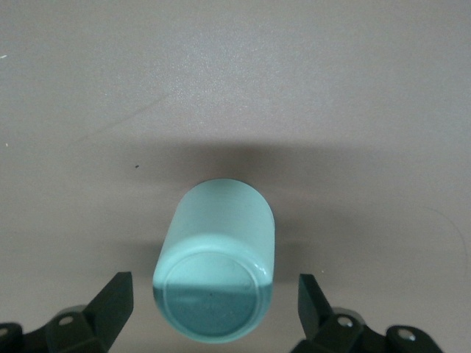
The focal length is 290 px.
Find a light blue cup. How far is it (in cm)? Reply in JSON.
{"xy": [213, 275], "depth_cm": 12.7}
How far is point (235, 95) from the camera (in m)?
0.187
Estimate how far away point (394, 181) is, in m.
0.196
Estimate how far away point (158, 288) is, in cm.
13.1
